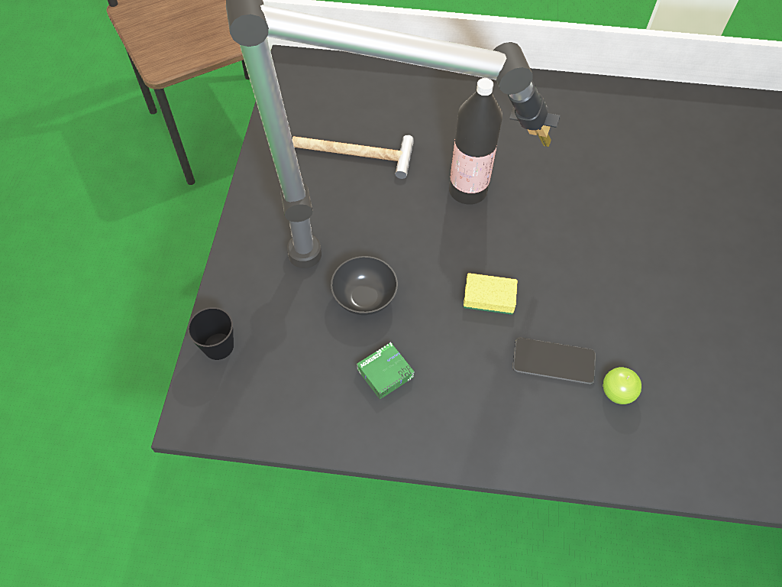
- Can you tell how far the bottle at pixel [475, 144] is from the camera (meters)? Leave out the unit.
= 1.44
- Can you tell how far the phone at pixel [554, 361] is from the camera (meters)? Leave out the unit.
= 1.39
- Can you tell how far the surface at [673, 319] is from the camera (meters)? Leave out the unit.
= 1.45
- Can you tell how far the hammer at pixel [363, 150] is from the camera (meters)? Leave out the unit.
= 1.65
- Can you tell how far the box at pixel [385, 370] is from the camera (meters)? Leave out the unit.
= 1.36
- Can you tell how far the surface at [258, 188] is from the camera (meters)? Leave out the unit.
= 1.62
